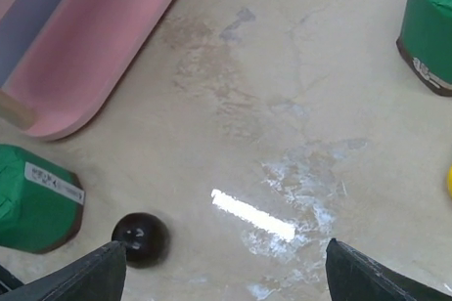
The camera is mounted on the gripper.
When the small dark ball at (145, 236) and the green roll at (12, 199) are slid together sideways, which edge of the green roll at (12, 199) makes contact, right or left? Right.
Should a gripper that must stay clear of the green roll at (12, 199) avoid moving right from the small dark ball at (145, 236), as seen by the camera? No.
